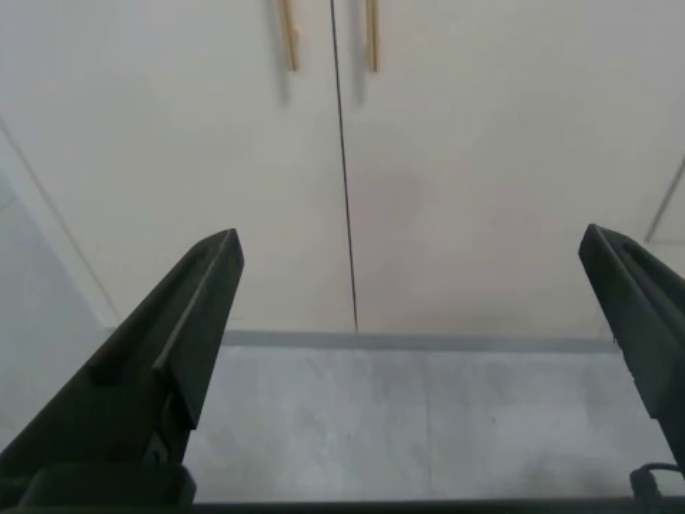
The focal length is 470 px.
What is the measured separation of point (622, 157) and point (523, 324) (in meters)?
0.303

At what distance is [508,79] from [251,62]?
26.1cm

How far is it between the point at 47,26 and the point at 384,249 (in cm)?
43.3

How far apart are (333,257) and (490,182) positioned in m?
0.233

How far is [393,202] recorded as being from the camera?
1.900ft

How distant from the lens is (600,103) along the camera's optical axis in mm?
474

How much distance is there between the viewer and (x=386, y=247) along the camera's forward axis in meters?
0.630

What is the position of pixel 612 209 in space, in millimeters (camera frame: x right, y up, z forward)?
(340, 60, 561)

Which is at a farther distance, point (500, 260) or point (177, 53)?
point (500, 260)

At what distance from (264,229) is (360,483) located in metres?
0.392

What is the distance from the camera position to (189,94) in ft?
1.662

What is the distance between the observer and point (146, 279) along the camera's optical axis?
2.305 feet

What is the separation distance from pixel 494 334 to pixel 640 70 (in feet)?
1.417

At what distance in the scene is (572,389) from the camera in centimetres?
75.7

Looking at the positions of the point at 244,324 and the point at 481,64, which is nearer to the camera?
the point at 481,64

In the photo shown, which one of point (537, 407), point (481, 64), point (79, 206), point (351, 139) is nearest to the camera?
point (481, 64)

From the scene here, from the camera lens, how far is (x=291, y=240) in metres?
0.632

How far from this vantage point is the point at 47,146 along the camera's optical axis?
565 mm

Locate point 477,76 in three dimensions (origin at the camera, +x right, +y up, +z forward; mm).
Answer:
(137, 184, 467)

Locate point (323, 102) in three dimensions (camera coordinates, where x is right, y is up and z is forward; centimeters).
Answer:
(-2.0, 16.4, 49.9)

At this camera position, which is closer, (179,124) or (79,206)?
(179,124)

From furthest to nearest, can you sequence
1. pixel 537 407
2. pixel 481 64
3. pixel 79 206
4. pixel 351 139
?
pixel 537 407 > pixel 79 206 > pixel 351 139 > pixel 481 64

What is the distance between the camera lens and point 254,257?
0.661 meters
